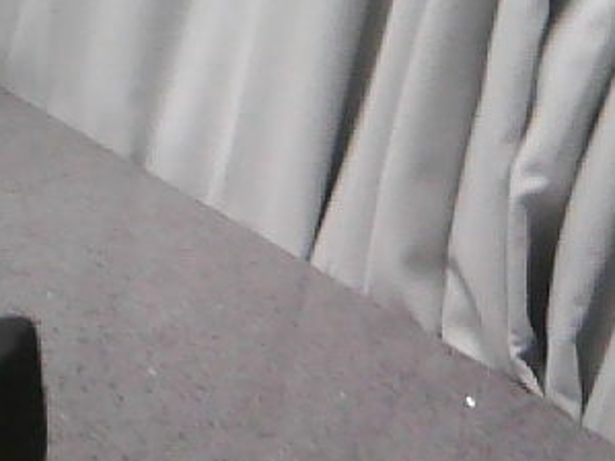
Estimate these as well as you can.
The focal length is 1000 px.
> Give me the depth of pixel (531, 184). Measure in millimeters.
605 millimeters
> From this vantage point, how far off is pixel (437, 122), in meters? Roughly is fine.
0.66 meters
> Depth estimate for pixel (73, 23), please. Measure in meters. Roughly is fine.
0.88 meters
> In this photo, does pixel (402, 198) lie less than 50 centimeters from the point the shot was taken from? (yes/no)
No
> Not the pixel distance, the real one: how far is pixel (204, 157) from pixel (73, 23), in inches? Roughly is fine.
7 inches
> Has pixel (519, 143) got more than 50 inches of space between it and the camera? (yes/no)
No
